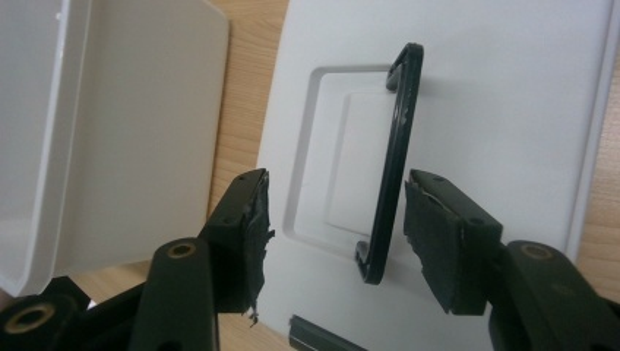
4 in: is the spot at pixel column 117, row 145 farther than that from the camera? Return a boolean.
True

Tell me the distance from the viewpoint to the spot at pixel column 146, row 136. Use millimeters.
225 mm

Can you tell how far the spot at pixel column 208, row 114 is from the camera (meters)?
0.271 m

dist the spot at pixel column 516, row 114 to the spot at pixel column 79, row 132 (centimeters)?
23.4 cm

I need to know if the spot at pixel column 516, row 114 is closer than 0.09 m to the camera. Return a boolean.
False

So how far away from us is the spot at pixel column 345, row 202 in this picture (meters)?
0.190 m

